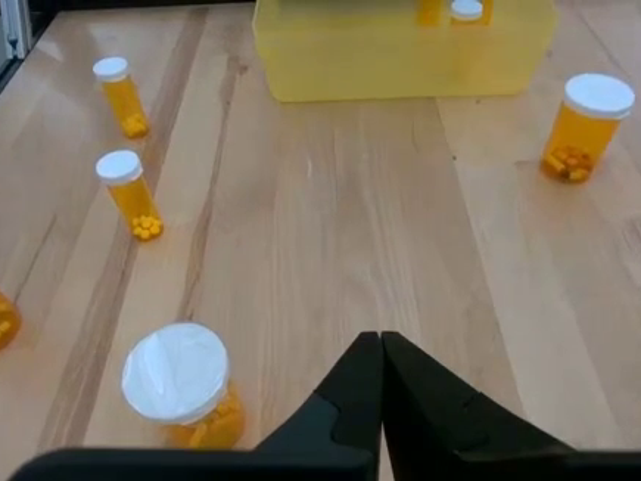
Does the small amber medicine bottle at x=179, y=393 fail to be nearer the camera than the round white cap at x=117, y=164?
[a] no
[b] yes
[a]
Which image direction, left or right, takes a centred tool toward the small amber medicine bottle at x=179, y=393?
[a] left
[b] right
[a]
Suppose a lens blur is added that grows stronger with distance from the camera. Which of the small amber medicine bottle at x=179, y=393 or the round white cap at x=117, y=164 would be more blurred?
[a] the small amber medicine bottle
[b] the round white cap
[b]
